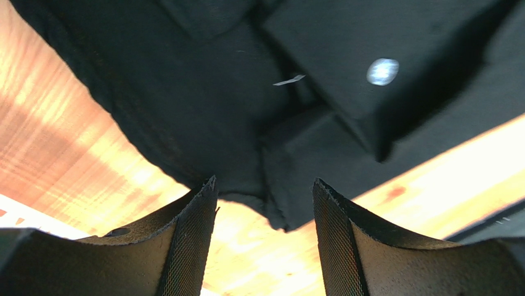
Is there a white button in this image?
yes
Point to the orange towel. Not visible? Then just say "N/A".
N/A
